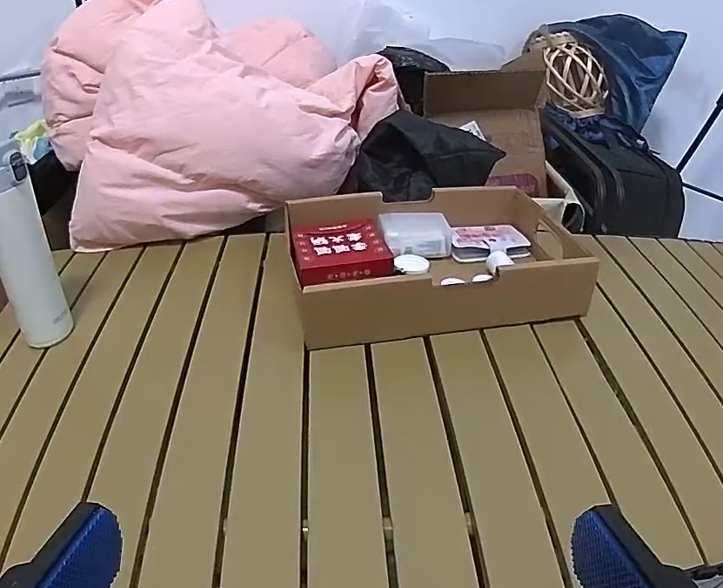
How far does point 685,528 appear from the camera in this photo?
32.0cm

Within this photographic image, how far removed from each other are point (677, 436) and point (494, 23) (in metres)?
0.956

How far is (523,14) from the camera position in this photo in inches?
40.50

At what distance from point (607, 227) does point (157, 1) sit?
77.9 centimetres

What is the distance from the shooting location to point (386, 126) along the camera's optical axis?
72.1 centimetres

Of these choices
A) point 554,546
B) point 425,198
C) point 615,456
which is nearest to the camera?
point 554,546

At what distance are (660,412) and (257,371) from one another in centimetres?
37.1

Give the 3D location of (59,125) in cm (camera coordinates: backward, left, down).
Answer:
(-75.1, 48.8, -28.9)

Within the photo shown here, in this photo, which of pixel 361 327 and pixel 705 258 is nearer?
pixel 361 327

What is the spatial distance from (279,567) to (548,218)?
18.93 inches

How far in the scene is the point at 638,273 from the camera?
2.071 feet

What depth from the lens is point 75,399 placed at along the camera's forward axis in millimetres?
438

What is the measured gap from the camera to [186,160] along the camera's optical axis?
63.2cm

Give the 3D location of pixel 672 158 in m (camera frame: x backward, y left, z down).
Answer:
(-1.230, -0.824, -0.379)

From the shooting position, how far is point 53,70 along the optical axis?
2.362 ft

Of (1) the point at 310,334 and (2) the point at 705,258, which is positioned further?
(2) the point at 705,258

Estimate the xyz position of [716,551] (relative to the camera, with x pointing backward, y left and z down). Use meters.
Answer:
(-0.300, -0.268, 0.181)

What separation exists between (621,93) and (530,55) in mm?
268

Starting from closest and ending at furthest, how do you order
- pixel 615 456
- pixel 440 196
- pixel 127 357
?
1. pixel 615 456
2. pixel 127 357
3. pixel 440 196

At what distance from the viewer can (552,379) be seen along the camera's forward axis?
464 millimetres

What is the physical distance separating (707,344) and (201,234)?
0.648 meters

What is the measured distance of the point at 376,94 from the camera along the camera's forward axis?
0.745m

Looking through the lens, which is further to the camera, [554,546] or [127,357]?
[127,357]
